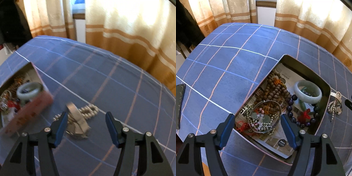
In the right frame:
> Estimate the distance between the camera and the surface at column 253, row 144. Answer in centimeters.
11.1 cm
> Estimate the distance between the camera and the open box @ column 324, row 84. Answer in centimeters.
17.0 cm
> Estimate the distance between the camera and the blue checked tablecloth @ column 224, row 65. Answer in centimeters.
22.1 cm
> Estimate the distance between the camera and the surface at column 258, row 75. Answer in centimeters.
21.1 cm
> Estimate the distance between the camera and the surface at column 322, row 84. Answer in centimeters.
17.7 cm
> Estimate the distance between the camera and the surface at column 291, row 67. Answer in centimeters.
21.7 cm
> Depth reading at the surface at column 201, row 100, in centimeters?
17.6 cm
